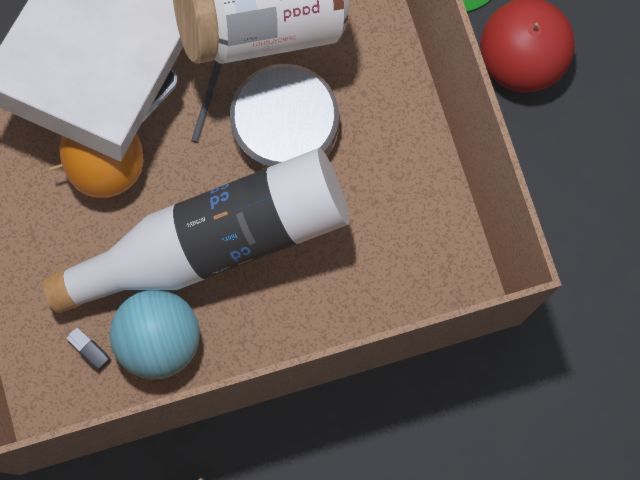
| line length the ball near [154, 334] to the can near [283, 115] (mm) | 200 |
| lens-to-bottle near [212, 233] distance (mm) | 901 |
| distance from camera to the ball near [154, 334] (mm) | 907 |
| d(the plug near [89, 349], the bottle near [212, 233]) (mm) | 144 |
